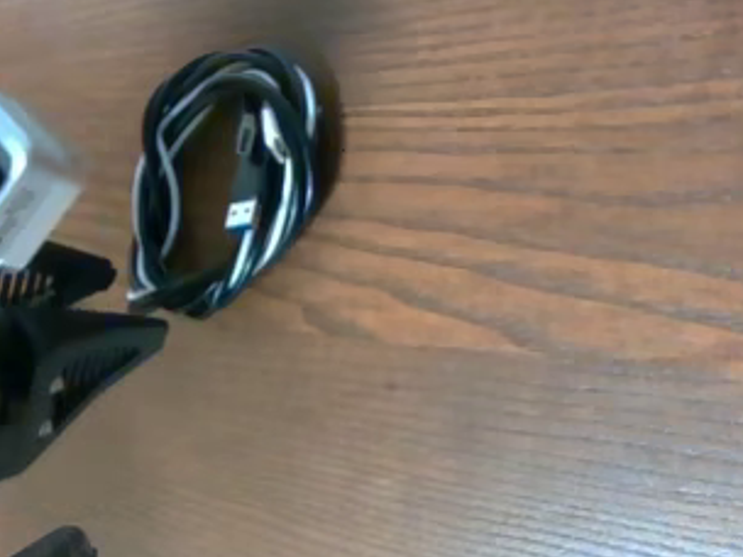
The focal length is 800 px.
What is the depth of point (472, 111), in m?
0.29
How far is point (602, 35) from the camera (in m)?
0.27
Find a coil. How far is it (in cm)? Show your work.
Pixel: (235, 172)
Edges: (217, 312), (251, 50)
Size in the image = √((251 - 217)² + (312 - 50)²) = 264 px
Real size ≈ 11.3 cm
Depth = focal length × real size / size in the image = 800 × 11.3 / 264 = 34.2 cm
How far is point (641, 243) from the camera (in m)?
0.25
